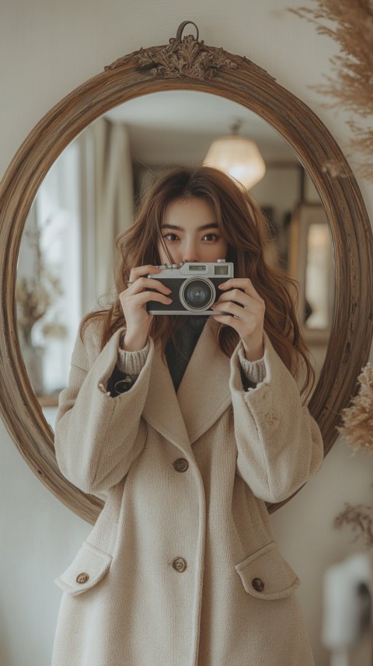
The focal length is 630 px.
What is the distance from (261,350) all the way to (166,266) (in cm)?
22

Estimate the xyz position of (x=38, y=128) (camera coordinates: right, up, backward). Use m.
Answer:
(-0.32, 0.44, -1.38)

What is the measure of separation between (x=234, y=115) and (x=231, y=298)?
0.49 meters

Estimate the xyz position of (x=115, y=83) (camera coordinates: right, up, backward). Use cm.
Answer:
(-15, 53, -136)

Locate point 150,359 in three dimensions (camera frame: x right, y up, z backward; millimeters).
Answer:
(-63, -46, -1100)

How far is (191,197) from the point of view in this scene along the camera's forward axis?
4.06 feet

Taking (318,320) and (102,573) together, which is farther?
(318,320)

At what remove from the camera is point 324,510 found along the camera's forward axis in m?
1.44

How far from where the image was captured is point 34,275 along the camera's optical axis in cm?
139

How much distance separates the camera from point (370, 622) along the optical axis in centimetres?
141

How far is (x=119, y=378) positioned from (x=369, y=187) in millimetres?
716

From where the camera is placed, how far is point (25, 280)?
139 cm

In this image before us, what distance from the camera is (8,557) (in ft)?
4.81

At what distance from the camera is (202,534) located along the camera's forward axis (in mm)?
1087

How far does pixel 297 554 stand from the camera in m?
1.43

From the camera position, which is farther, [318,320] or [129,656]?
[318,320]

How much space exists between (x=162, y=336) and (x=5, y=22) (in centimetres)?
81

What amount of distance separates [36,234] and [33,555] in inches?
28.9

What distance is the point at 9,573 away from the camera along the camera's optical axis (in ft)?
4.81

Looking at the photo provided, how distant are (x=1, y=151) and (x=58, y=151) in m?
0.15

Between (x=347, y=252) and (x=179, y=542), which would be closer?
(x=179, y=542)
